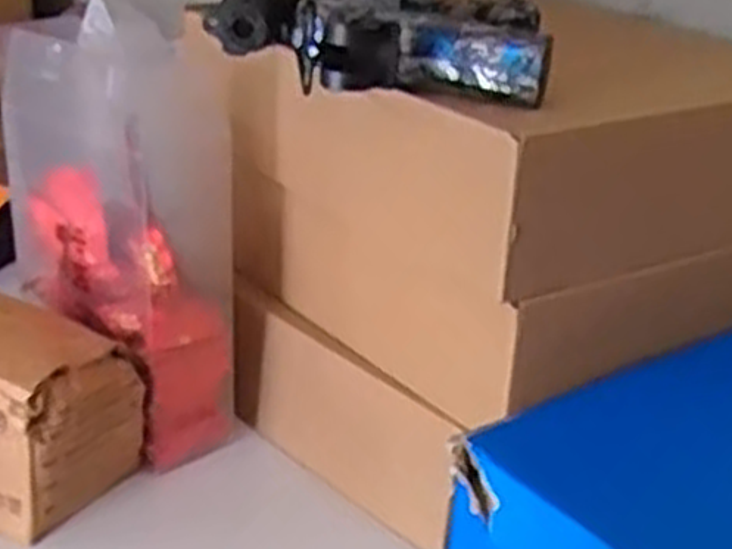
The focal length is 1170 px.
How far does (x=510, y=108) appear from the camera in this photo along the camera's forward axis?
554 millimetres

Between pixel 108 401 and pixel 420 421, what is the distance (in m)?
0.177

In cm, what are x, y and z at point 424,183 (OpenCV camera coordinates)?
(2.8, -4.3, 56.0)

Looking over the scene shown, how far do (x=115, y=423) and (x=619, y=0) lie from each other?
1.454 feet

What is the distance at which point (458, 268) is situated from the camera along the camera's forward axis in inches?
21.86

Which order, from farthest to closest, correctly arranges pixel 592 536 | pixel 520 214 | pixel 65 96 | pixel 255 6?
pixel 65 96 → pixel 255 6 → pixel 520 214 → pixel 592 536

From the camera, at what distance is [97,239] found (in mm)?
666

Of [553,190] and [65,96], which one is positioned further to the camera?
[65,96]

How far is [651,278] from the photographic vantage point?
0.596 metres

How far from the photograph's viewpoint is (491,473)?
1.588 feet

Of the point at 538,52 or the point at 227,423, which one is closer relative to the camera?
the point at 538,52

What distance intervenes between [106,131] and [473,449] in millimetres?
302

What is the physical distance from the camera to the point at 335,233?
0.662 metres

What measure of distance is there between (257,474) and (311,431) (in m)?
0.045

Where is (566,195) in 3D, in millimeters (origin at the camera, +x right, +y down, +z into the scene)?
(93, -37, 544)

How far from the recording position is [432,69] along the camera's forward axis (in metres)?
0.554

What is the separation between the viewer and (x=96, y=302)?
0.679 metres

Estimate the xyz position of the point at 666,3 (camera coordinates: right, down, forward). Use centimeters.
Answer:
(19.7, -17.7, 77.8)

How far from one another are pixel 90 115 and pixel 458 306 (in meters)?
0.246

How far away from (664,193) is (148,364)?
11.65 inches

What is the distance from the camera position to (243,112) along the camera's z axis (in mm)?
678

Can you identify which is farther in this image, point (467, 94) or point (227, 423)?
point (227, 423)

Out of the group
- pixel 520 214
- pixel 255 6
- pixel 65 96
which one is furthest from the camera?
pixel 65 96
